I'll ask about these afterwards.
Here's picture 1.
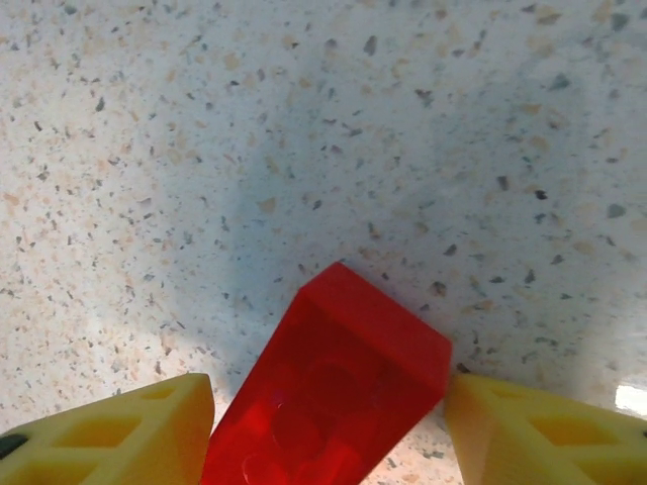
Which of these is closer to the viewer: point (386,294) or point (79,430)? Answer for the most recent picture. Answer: point (79,430)
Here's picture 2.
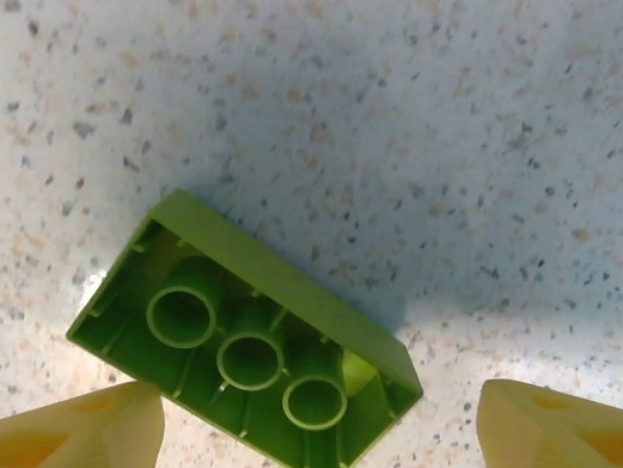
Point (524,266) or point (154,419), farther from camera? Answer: point (524,266)
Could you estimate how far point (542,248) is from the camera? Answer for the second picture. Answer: approximately 10.9 cm
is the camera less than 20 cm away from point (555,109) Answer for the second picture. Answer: yes
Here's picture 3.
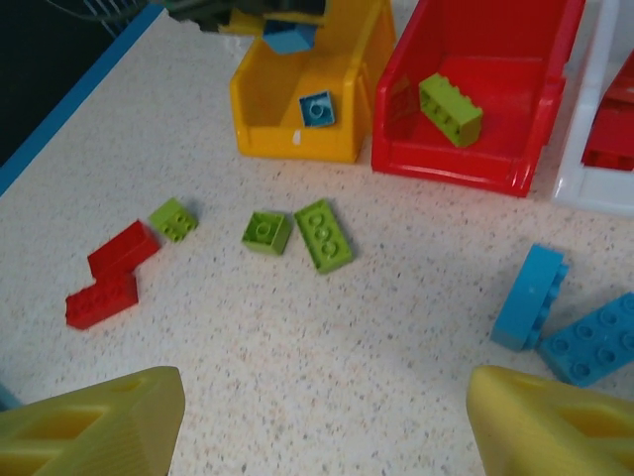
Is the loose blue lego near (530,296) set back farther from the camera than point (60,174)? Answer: no
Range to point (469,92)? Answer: approximately 36.2 cm
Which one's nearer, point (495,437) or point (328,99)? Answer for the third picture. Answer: point (495,437)
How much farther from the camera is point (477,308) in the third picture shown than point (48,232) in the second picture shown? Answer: 16.7 cm
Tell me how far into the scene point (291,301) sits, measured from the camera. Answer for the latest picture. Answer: approximately 31.8 cm
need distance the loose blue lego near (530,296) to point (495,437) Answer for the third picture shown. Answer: approximately 18.1 cm
